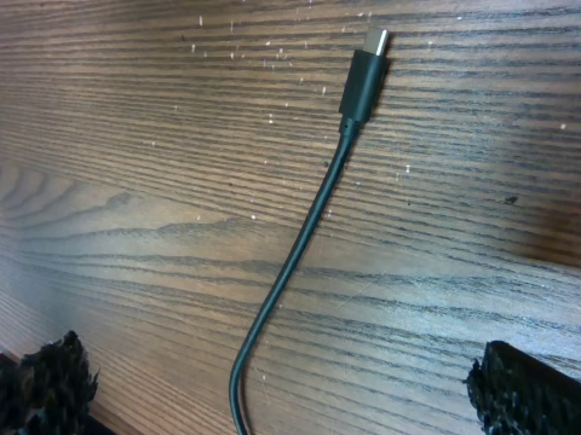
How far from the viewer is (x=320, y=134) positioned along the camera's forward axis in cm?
14.0

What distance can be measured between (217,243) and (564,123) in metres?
0.139

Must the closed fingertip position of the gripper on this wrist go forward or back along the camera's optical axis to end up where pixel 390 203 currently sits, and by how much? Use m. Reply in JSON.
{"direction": "forward", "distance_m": 0.038}

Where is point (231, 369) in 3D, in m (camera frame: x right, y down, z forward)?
(-0.030, 0.077, 0.199)

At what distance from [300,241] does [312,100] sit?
0.172ft

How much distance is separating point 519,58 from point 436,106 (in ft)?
0.079

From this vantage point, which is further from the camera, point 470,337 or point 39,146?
point 39,146

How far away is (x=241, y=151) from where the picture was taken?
0.160 meters

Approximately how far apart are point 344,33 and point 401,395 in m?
0.135

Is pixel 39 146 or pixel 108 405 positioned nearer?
pixel 39 146

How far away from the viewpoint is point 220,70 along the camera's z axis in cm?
15.4

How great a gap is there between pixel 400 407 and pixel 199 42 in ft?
0.546

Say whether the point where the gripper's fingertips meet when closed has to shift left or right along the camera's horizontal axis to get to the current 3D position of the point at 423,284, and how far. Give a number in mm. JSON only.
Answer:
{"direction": "right", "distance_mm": 46}

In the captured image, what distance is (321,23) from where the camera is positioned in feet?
0.419

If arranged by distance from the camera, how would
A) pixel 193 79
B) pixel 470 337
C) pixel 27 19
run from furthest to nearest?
1. pixel 27 19
2. pixel 193 79
3. pixel 470 337

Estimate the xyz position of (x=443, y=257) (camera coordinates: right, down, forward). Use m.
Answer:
(0.051, 0.013, 0.129)

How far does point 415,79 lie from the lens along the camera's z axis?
0.118 meters

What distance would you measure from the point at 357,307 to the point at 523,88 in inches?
3.64

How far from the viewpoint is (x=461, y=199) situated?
0.396ft

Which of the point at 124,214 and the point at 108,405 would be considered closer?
the point at 124,214

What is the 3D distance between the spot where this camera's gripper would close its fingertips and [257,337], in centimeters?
9.7

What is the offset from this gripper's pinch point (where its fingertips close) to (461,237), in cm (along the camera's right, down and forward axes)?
(5.4, -2.8, 2.9)

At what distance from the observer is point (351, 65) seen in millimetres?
122

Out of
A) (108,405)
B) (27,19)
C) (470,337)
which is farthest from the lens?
(108,405)

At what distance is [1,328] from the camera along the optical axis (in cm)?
37.7

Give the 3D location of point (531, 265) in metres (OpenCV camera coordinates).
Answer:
(0.072, 0.014, 0.116)

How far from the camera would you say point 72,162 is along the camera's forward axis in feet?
0.751
